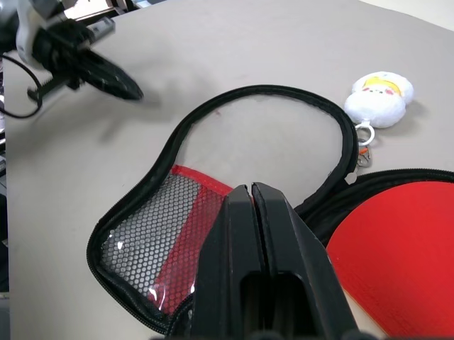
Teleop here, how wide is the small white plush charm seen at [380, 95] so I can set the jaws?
~5.5cm
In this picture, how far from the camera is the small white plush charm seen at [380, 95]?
~25.9cm
